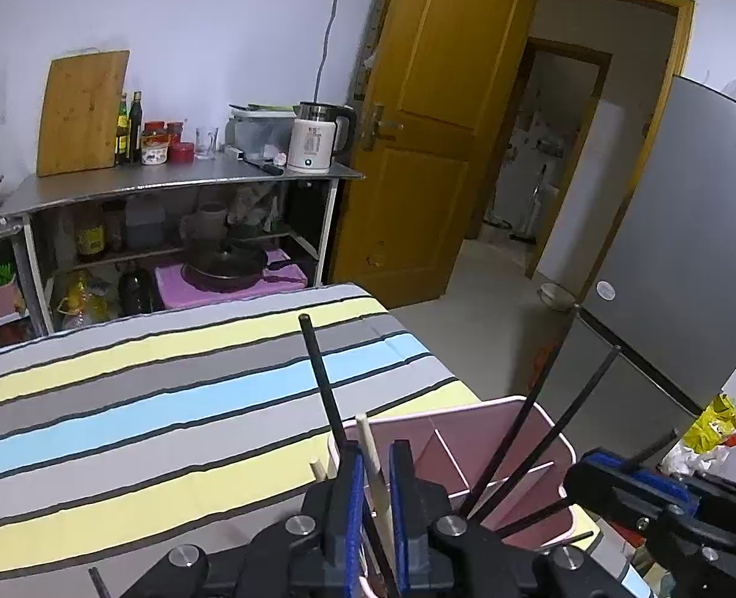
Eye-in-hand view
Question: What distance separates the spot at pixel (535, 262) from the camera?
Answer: Somewhere near 2.859 m.

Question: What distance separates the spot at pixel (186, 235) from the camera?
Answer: Somewhere near 1.305 m.

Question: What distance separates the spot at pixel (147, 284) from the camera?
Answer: Somewhere near 1.293 m.

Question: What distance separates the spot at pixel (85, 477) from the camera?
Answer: Somewhere near 0.231 m.

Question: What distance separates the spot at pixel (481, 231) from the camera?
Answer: Somewhere near 3.344 m.

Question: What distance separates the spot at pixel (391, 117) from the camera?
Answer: Somewhere near 1.322 m.

